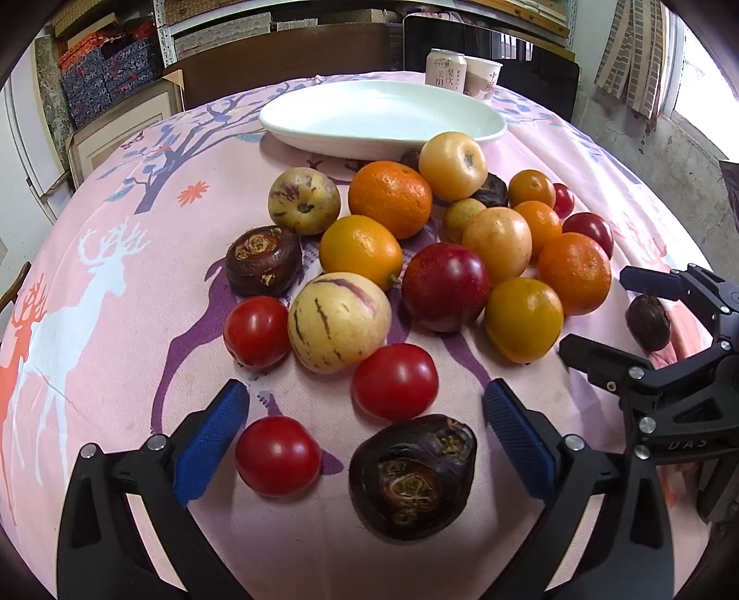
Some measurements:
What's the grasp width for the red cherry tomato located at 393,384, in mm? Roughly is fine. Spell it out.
Thirty-one millimetres
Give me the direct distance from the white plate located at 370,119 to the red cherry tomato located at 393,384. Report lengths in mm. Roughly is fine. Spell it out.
Two hundred ninety-nine millimetres
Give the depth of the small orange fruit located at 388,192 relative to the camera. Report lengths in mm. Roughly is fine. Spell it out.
One hundred thirty-seven millimetres
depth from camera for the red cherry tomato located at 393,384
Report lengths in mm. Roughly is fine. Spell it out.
Ninety-three millimetres
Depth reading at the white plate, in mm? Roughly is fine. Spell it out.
Two hundred seventy-five millimetres
